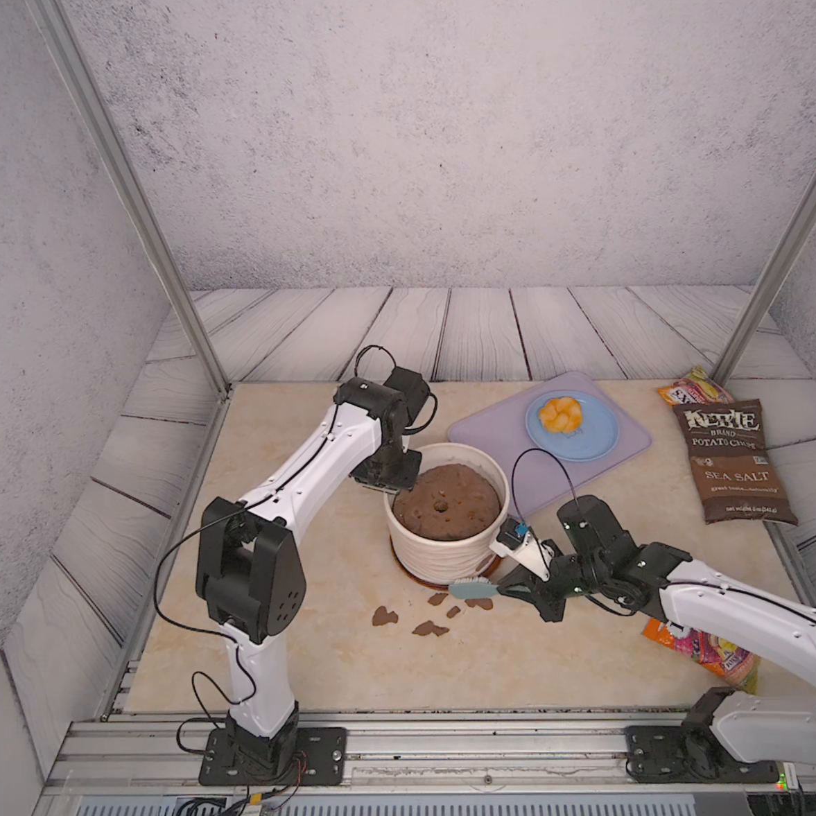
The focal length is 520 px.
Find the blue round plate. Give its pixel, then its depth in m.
(597, 436), 1.126 m
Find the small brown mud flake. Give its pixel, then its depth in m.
(427, 627), 0.873 m
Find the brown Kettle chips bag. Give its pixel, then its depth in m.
(724, 440), 1.073 m
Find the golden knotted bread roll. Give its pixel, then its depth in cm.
(561, 415), 112.3 cm
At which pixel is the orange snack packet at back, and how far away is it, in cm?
(695, 387), 118.0 cm
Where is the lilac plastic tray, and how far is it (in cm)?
(629, 438), 111.9 cm
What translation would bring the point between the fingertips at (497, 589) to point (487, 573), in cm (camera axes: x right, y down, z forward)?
-0.7, 0.5, 10.4
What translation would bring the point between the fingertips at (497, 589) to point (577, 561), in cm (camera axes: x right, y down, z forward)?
10.0, -6.5, -8.3
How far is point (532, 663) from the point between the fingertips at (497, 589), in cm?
14.7
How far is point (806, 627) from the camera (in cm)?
47.6
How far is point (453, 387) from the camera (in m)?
1.248
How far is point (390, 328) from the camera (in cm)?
115.0
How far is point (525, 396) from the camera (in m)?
1.205
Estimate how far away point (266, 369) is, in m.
1.247
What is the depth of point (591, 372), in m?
1.255
